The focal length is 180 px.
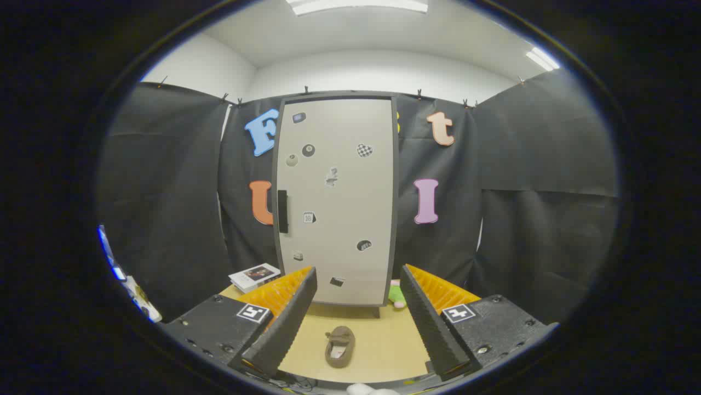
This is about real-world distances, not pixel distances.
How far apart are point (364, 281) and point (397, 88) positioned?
1391 millimetres

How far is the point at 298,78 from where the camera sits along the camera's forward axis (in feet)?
3.48

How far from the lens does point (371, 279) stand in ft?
1.80

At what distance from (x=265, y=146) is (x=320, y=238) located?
2.862ft

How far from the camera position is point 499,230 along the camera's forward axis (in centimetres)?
82.2

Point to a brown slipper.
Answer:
(340, 345)

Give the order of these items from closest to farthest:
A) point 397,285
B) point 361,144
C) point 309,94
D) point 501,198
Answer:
point 361,144, point 397,285, point 501,198, point 309,94

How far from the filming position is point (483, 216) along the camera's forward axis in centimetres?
99.8

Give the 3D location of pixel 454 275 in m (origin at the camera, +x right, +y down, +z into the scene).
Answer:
(0.742, 0.647, 1.050)

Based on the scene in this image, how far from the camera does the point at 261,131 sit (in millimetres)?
1012

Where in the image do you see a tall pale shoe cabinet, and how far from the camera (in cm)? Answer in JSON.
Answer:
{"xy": [337, 203], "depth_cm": 52.9}

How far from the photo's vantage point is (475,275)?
3.140 ft

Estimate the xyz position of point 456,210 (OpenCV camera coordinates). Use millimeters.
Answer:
(673, 86, 1041)

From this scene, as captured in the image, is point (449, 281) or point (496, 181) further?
point (449, 281)

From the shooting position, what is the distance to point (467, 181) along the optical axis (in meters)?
1.03

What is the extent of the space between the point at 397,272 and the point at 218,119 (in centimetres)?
183.7

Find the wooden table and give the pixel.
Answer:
(383,334)

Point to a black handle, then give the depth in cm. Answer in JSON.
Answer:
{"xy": [282, 211], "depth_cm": 53.6}

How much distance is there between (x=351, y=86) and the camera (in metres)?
1.04

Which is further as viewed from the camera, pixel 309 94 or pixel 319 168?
pixel 309 94

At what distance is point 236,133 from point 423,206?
1.44 meters
